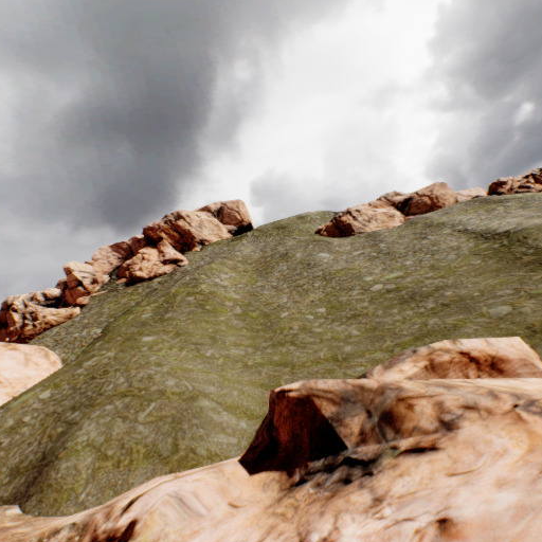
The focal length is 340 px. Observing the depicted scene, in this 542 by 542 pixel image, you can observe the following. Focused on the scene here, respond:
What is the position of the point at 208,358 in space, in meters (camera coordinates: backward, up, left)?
(-22.70, -5.81, 4.10)

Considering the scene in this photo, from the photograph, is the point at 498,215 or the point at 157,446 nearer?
the point at 157,446

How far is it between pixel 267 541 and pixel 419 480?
11.7 feet

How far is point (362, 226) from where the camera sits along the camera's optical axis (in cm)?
5992

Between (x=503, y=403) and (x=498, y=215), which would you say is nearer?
(x=503, y=403)

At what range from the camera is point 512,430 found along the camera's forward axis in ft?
22.1

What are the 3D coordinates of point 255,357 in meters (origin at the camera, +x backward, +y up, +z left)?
(-23.51, -6.01, 1.00)

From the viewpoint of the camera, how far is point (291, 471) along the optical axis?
33.8 feet

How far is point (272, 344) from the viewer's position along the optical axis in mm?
25342

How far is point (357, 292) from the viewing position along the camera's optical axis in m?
31.5

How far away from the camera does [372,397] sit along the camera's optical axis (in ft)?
35.9

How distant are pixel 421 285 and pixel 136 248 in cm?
6762

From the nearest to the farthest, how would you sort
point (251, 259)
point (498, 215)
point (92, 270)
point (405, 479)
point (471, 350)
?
point (405, 479), point (471, 350), point (498, 215), point (251, 259), point (92, 270)

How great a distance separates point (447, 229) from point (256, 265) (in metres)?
28.2

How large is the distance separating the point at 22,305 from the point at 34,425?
70414 millimetres

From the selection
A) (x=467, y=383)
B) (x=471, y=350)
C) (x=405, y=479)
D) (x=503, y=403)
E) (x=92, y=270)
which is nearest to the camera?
(x=405, y=479)

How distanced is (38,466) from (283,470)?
11359mm

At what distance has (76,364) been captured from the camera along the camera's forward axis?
85.5 feet

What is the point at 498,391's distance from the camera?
26.9ft

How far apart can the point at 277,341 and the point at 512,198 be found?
3909cm

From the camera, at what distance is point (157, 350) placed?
935 inches

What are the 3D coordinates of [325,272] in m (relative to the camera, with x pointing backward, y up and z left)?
(-40.34, -0.24, -6.65)

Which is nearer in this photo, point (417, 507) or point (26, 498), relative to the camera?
point (417, 507)
